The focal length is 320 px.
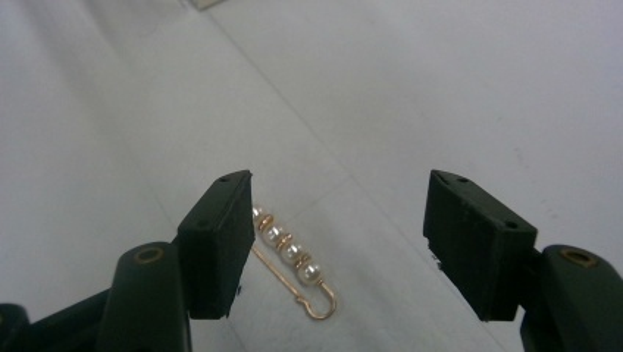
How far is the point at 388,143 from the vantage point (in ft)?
0.61

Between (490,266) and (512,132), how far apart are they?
149 millimetres

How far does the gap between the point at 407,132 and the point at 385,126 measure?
0.52 inches

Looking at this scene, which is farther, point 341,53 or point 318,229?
point 341,53

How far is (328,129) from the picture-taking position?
18.9cm

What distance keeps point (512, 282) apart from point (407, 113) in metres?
0.14

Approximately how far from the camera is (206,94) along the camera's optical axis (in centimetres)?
19.9

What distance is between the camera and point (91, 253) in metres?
0.16

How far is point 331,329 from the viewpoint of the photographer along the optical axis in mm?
146

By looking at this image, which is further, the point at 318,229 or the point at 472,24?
the point at 472,24

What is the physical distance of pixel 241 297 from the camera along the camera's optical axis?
0.15 m

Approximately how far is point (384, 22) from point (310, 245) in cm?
16.5

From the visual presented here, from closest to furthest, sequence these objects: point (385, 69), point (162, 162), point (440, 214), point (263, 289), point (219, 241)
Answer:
point (219, 241)
point (440, 214)
point (263, 289)
point (162, 162)
point (385, 69)

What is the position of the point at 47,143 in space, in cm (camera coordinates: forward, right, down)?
(18.4, -15.3, -1.9)

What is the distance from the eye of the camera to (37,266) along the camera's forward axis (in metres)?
0.16

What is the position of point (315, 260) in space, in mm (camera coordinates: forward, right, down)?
(158, 2, 42)

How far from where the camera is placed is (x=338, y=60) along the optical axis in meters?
0.21
